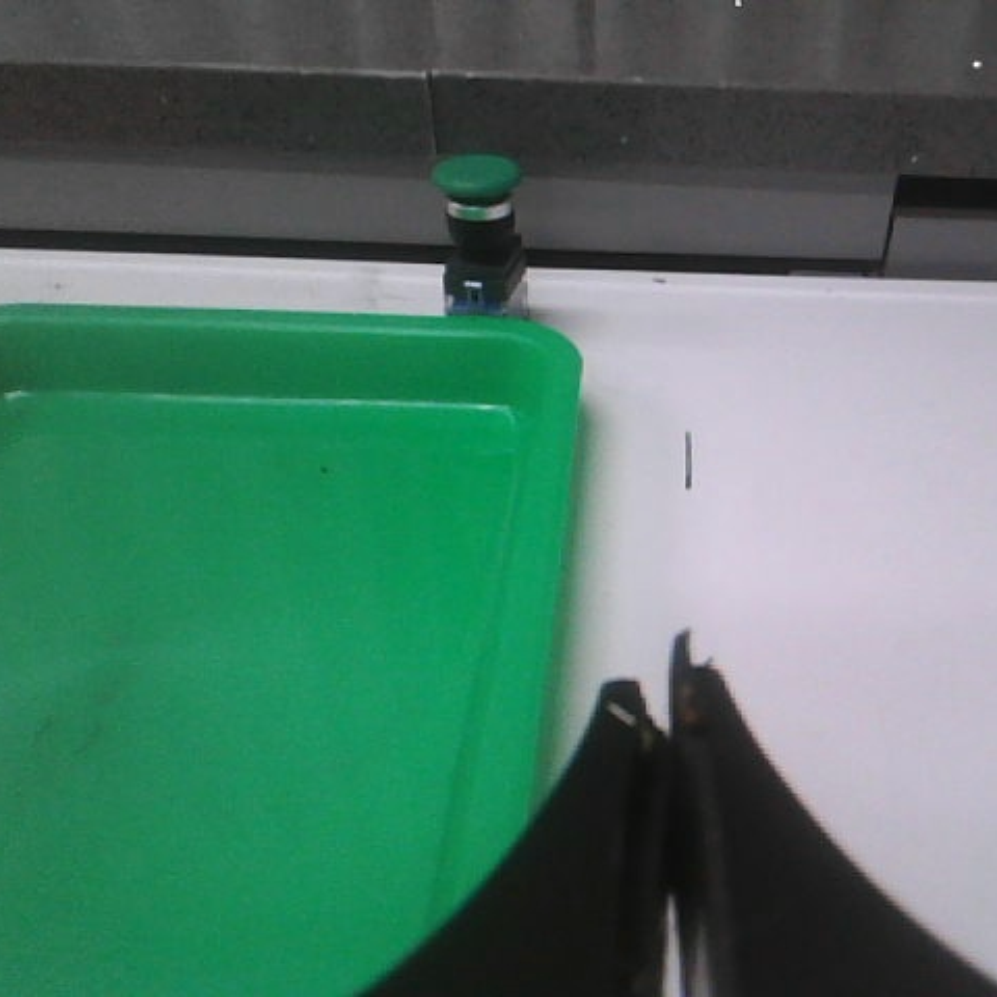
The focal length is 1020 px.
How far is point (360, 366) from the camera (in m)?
0.41
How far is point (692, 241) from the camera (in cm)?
53.7
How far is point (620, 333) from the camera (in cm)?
48.0
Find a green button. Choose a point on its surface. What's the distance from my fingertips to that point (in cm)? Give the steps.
Where the fingertips would meet: at (671, 755), depth ~ 11.7 cm
Green button: at (470, 177), depth ~ 42.7 cm
Ahead = object depth - fingertip depth = 42.7 - 11.7 = 31.0 cm
Right of the fingertips ~ -7.6 cm
Down from the fingertips ~ -15.5 cm
Straight-line distance = sqrt(ahead**2 + right**2 + down**2) = sqrt(31.0**2 + (-7.6)**2 + (-15.5)**2) = 35.5 cm
